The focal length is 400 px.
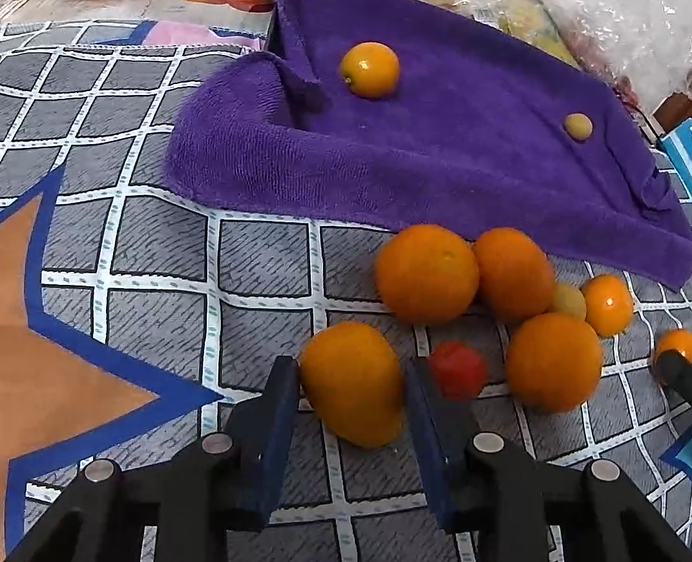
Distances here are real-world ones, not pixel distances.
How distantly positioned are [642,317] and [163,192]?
0.280 meters

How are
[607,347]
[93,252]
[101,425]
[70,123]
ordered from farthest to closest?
1. [607,347]
2. [70,123]
3. [93,252]
4. [101,425]

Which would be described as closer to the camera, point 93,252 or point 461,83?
point 93,252

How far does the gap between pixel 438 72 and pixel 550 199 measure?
0.495ft

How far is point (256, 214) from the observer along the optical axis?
16.2cm

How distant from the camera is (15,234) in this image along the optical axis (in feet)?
0.396

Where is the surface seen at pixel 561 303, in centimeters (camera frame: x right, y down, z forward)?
(9.9, 1.1, 16.3)

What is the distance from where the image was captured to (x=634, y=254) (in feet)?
0.686

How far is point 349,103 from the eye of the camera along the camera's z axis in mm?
210

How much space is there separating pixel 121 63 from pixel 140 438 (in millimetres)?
207

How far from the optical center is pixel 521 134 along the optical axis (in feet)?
0.831

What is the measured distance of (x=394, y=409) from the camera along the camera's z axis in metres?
0.113

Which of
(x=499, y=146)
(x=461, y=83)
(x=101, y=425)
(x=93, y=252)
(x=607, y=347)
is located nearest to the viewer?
(x=101, y=425)

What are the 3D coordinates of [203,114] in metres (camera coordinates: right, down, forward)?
(-0.056, -0.065, 0.140)

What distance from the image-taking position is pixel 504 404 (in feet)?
0.498

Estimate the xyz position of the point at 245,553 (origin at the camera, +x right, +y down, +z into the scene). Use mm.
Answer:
(-30, 81, 95)

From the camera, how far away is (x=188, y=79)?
18.3 centimetres

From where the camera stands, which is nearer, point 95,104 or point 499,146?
point 95,104

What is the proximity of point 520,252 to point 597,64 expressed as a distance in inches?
13.44

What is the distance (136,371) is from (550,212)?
0.191m

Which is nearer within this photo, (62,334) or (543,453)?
(62,334)

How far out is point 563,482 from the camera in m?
0.064

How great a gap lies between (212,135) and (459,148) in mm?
145
